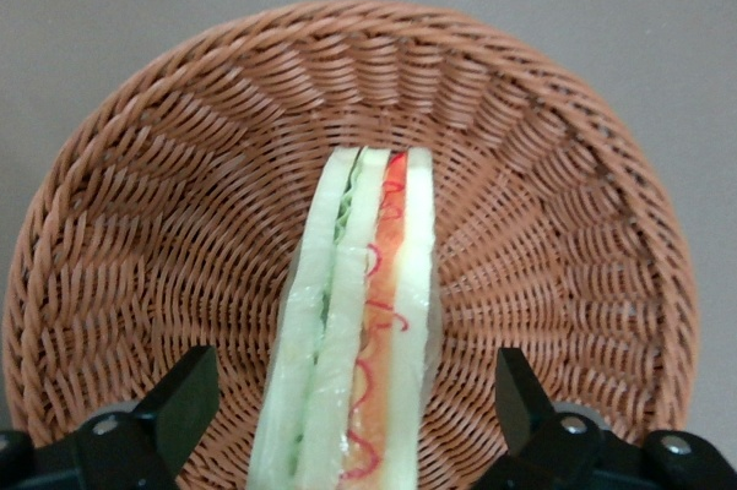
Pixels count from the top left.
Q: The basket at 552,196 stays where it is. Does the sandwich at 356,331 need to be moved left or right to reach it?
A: right
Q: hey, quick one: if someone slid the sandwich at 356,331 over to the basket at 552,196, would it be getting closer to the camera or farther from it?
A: farther
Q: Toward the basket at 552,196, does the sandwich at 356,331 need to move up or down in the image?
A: up
